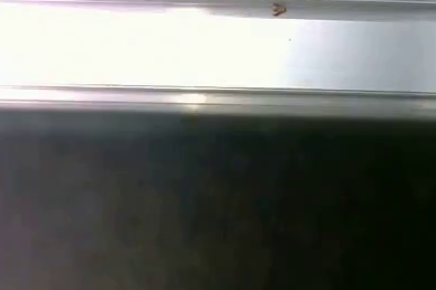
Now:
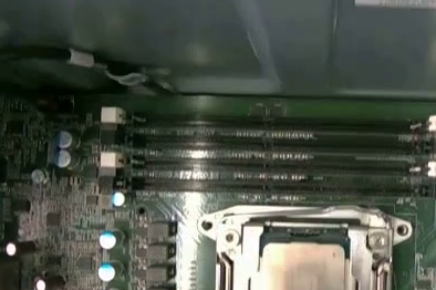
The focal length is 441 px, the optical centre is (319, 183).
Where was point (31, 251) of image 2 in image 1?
out of view
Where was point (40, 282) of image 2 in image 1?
out of view
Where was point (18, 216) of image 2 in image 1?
out of view
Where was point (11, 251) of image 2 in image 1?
out of view
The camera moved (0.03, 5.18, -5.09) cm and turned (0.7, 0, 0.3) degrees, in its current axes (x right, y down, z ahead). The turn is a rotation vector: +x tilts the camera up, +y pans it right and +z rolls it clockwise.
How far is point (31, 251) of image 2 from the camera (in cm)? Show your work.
In image 1: out of view, so can't triangulate
Estimated depth ≈ 20.8 cm
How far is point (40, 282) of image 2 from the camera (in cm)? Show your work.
In image 1: out of view, so can't triangulate
Estimated depth ≈ 19.8 cm
